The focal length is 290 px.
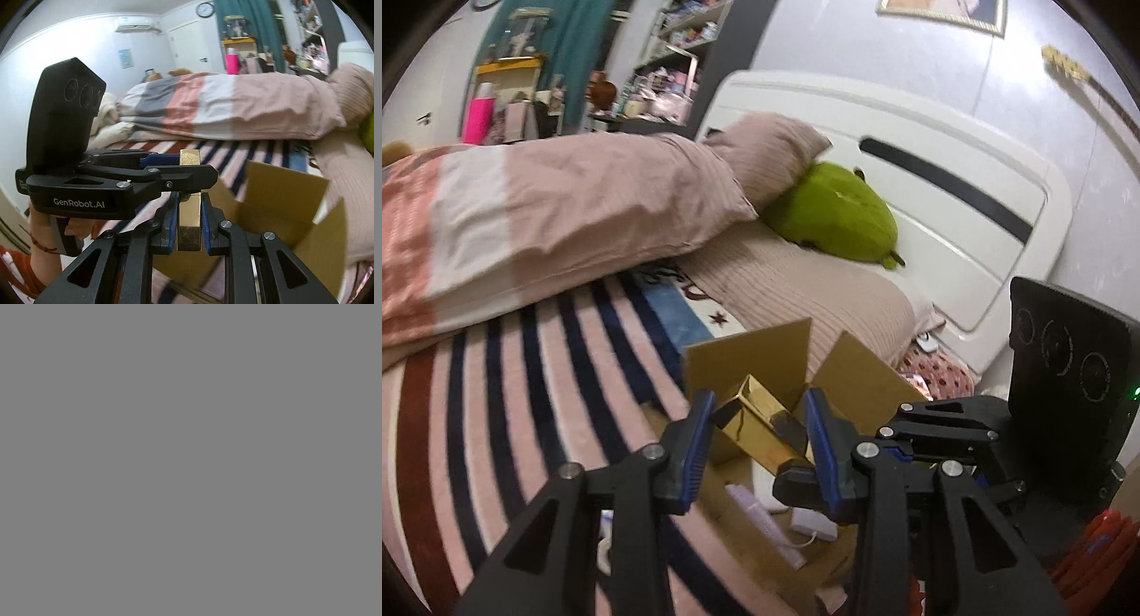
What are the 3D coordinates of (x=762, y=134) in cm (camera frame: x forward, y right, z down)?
(50.2, 0.5, -37.7)

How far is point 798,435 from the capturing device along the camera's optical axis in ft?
0.38

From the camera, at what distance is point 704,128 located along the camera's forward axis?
1187 mm

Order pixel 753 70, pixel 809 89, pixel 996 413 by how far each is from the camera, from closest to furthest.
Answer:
pixel 996 413 → pixel 809 89 → pixel 753 70

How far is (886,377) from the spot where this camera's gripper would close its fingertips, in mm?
149

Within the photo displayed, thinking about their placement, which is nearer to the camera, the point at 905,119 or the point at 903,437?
the point at 903,437

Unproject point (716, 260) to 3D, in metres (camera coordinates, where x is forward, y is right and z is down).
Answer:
(0.557, -0.085, -0.119)

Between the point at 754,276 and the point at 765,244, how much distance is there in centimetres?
13.6

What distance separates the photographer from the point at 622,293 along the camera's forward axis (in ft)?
1.60

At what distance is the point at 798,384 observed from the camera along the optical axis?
0.937 ft

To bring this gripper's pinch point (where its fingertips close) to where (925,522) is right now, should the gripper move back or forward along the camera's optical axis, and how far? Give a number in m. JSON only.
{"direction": "back", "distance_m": 0.073}

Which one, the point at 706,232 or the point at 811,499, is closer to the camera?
the point at 811,499

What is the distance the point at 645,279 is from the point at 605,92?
199.2cm

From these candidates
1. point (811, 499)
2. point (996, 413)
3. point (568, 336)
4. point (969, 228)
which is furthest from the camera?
point (969, 228)

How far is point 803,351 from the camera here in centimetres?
27.3

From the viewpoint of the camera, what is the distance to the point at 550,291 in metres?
0.37

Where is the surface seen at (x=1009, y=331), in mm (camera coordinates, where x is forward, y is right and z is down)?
(489, 581, 26)

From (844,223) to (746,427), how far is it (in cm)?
57.3

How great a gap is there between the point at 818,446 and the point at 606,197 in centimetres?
46.9

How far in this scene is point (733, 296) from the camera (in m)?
0.52

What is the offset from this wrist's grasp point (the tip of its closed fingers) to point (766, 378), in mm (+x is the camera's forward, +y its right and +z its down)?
(120, 6, 15)

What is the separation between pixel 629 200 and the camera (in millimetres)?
406

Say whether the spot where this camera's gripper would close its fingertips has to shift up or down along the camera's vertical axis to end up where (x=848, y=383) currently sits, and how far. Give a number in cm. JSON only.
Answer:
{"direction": "down", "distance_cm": 2.3}

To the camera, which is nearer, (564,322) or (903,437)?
(903,437)

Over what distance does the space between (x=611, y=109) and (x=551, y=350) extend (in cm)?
195.2

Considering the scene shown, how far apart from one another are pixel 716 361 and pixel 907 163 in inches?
28.88

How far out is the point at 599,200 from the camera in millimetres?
384
